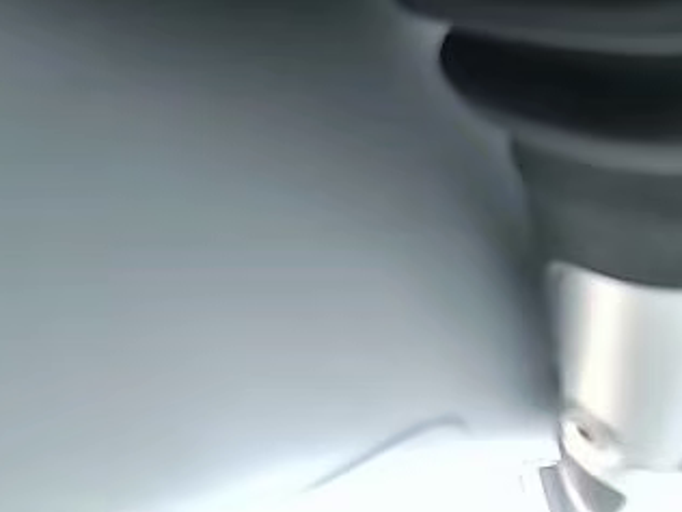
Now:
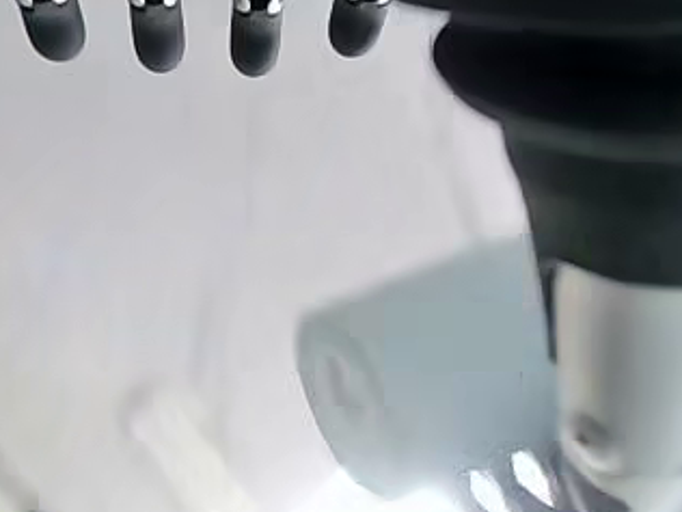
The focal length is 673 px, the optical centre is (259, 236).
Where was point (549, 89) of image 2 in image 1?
on the gripper
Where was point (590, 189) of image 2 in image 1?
on the gripper
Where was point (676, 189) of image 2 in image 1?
on the gripper
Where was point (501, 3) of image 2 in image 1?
on the gripper
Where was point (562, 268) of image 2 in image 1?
on the gripper
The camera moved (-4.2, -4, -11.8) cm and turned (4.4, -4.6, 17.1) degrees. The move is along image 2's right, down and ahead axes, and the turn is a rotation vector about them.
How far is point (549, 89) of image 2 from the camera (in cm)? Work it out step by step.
Match in image 1: it moves with the camera, so can't triangulate
Depth: about 7.2 cm
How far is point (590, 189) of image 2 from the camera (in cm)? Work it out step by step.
Match in image 1: it moves with the camera, so can't triangulate
Depth: about 8.0 cm
